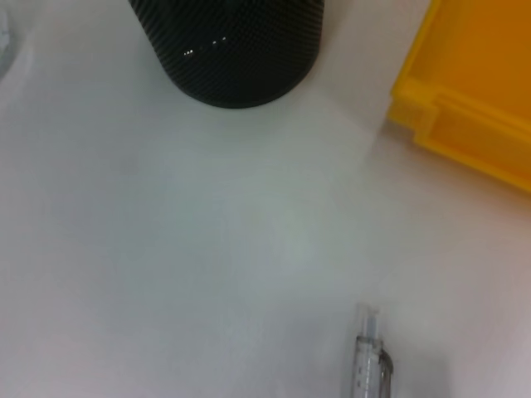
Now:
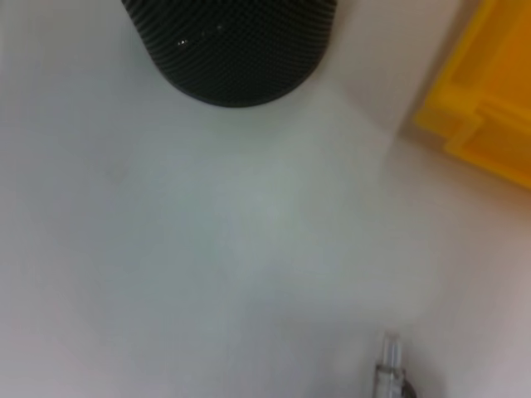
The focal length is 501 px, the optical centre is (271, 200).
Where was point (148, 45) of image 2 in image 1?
[160, 51]
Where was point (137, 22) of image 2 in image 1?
[149, 31]
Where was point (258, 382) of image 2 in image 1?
[250, 349]
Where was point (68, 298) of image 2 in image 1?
[85, 272]
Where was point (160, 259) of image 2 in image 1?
[166, 240]
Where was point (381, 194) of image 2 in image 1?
[364, 184]
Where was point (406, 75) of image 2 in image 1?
[388, 81]
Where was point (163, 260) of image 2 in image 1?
[169, 240]
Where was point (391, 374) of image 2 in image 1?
[369, 344]
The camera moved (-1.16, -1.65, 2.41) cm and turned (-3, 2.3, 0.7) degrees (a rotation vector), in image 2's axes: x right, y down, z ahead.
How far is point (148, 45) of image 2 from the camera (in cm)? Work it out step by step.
Match in image 1: (160, 51)
Lens distortion: small
Without the rotation = (160, 51) rotated by (3, -2.3, -0.7) degrees = (135, 22)
Parallax in y = 22 - 45 = -23 px
Pixels from centre = 22 - 200 = -178 px
Depth = (focal length * move down - pixels from centre * move ahead) / parallax = (501 * (-1.65) - (-178) * 2.41) / (-23) = (-826.65 - (-428.98)) / (-23) = -397.67 / (-23) = 17.3 cm
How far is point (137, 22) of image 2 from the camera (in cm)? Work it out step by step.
Match in image 1: (149, 31)
Lens distortion: small
Without the rotation = (149, 31) rotated by (3, -2.3, -0.7) degrees = (123, 1)
Parallax in y = 1 - 22 = -21 px
Pixels from centre = 1 - 200 = -199 px
Depth = (focal length * move down - pixels from centre * move ahead) / parallax = (501 * (-1.65) - (-199) * 2.41) / (-21) = (-826.65 - (-479.59)) / (-21) = -347.06 / (-21) = 16.5 cm
